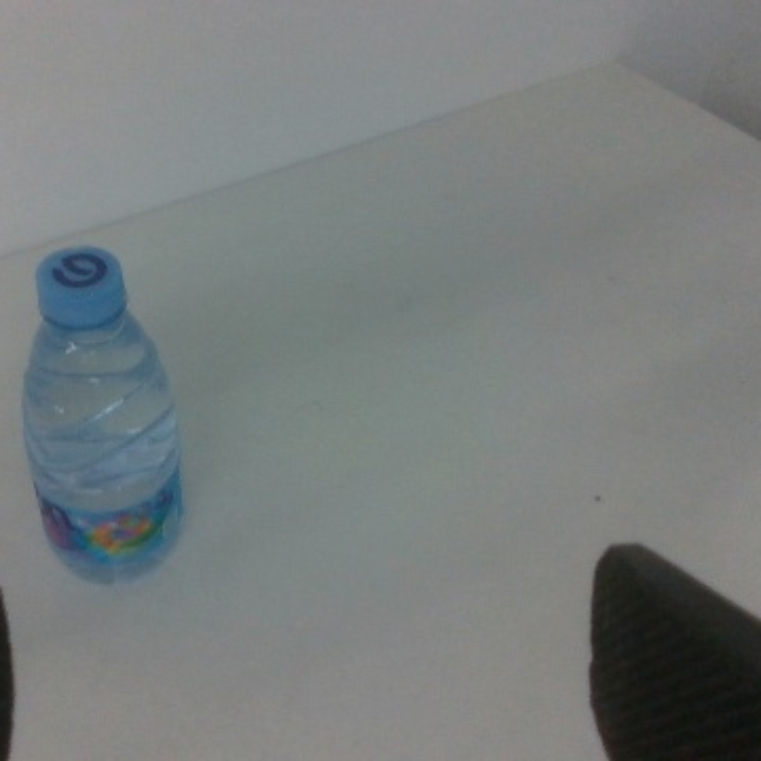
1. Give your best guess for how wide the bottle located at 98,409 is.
6.0 cm.
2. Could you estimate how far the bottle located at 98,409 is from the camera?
37.3 cm.
